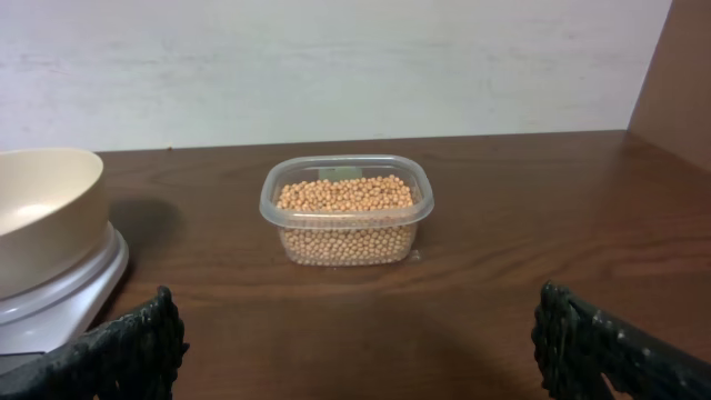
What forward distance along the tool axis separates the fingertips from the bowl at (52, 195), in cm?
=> 24.7 centimetres
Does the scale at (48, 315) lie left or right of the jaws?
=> Left
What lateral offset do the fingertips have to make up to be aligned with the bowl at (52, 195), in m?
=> 0.297 metres to the left
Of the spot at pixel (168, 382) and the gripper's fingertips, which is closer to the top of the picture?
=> The gripper's fingertips
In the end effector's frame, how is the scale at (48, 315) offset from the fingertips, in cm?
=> 23.6 centimetres to the left; 12.6 centimetres down; 14.0 centimetres forward
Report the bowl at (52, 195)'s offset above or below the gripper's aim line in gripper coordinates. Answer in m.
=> 0.072 metres down
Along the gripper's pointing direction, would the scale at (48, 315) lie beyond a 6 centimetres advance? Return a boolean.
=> True
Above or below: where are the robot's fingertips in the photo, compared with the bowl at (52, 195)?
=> Below
